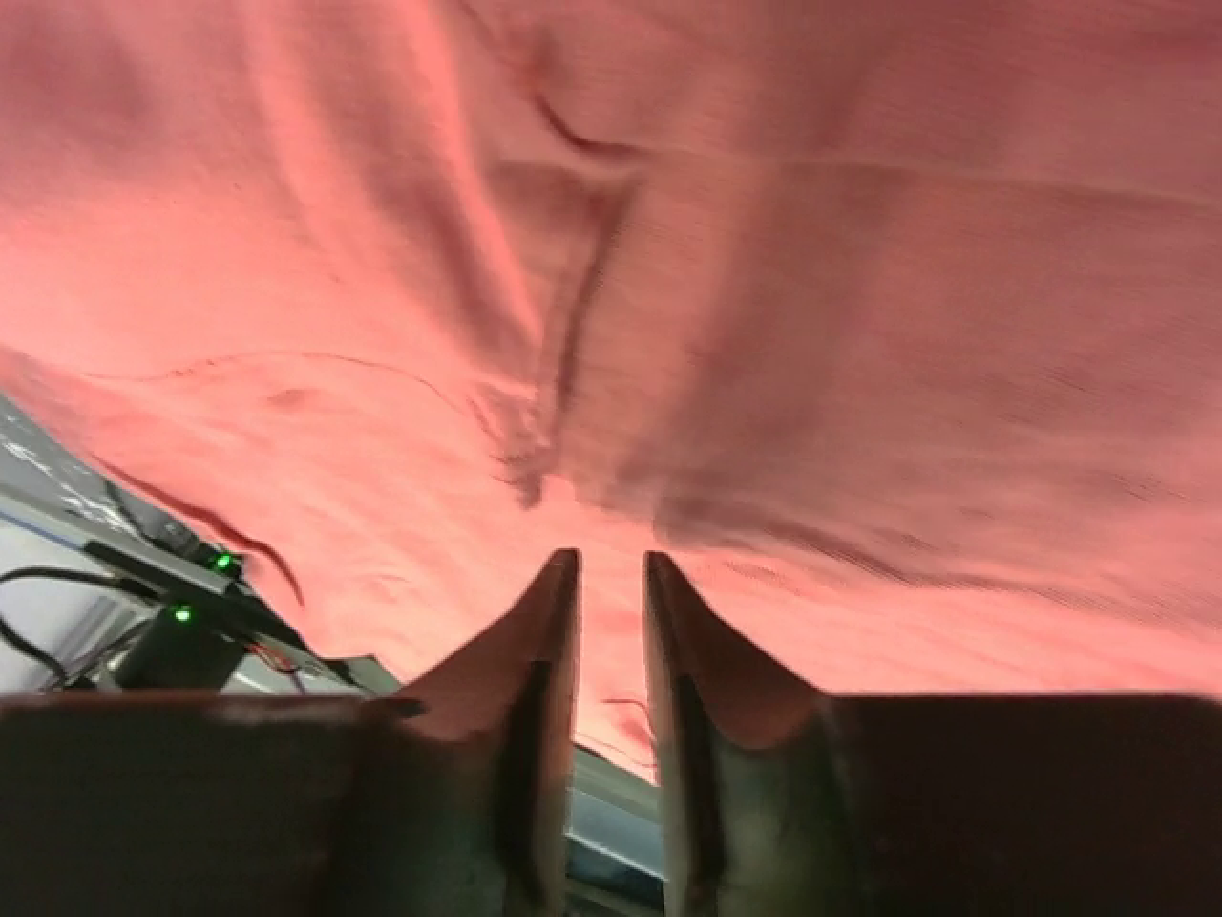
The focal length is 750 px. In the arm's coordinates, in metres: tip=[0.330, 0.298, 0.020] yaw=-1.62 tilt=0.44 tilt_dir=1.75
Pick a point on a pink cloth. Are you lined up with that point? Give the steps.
Pink cloth: pixel (821, 297)
Spot straight below the gripper: (631, 522)
Error right in the image ~ 0.025 m
Error up in the image ~ 0.073 m
Image right, in the arm's axes = (cos(yaw), sin(yaw)) = (cos(-1.62), sin(-1.62)) = (-0.049, -0.999)
Image up, in the arm's axes = (-sin(yaw), cos(yaw)) = (0.999, -0.049)
Move = error right * image right + error up * image up = 0.025 * (-0.049, -0.999) + 0.073 * (0.999, -0.049) = (0.072, -0.029) m
New position = tip + move = (0.330, 0.298) + (0.072, -0.029) = (0.402, 0.269) m
Distance to move = sqrt(0.072**2 + (-0.029)**2) = 0.078 m
Lined up (within 0.02 m)? 0.078 >= 0.02, so no
